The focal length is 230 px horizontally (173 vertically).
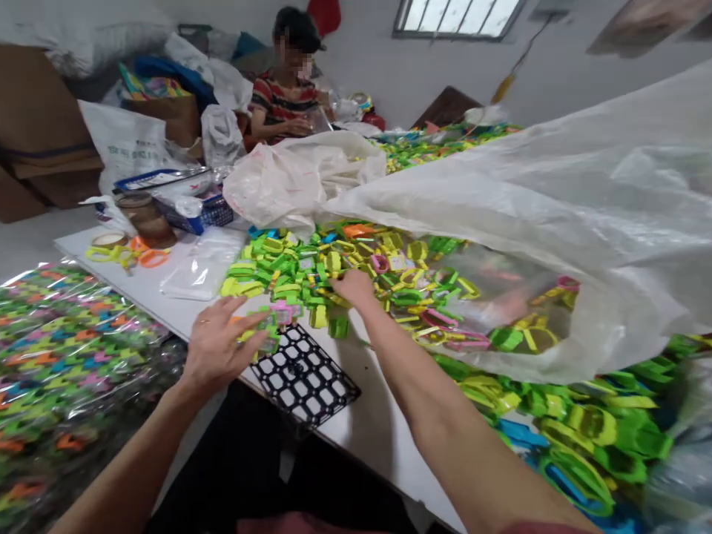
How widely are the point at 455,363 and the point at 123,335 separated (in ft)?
2.144

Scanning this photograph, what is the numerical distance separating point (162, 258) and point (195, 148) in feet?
5.194

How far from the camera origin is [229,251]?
1.836 ft

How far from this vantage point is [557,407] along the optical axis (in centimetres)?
40.4

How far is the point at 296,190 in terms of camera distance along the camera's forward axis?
51.6 centimetres

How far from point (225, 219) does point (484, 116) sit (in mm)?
1391

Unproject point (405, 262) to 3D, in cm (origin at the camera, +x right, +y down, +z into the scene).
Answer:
(9.7, -1.2, 52.0)

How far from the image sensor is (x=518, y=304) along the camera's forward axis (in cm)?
46.1

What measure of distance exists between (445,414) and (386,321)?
0.456ft

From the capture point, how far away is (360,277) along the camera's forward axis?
1.401 feet

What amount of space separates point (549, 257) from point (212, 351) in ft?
1.582

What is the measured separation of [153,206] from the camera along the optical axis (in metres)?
0.436

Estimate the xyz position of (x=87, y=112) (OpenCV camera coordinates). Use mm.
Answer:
(-1371, -1063, 924)

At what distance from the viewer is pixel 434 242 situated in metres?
0.567

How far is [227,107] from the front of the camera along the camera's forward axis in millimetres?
1418

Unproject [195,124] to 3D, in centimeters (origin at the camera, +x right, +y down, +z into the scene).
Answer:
(-107.3, -127.5, 135.0)

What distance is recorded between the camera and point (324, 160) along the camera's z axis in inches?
25.57
